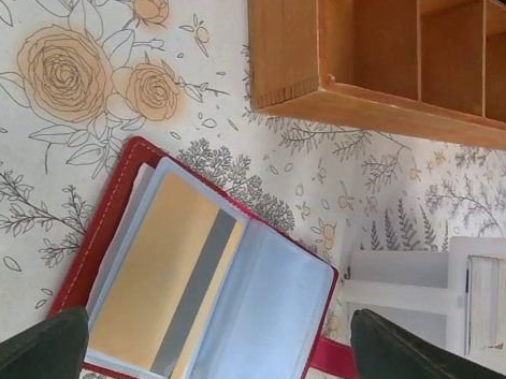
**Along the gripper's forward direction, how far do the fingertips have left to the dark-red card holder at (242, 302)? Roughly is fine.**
57 millimetres

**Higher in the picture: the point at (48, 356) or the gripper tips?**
the gripper tips

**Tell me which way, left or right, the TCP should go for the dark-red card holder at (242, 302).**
right

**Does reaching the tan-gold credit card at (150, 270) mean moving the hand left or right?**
left

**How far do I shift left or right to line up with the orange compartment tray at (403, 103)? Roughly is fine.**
right 100 millimetres

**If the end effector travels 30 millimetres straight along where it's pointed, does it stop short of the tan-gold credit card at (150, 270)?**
yes

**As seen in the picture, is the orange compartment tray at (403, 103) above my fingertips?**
yes

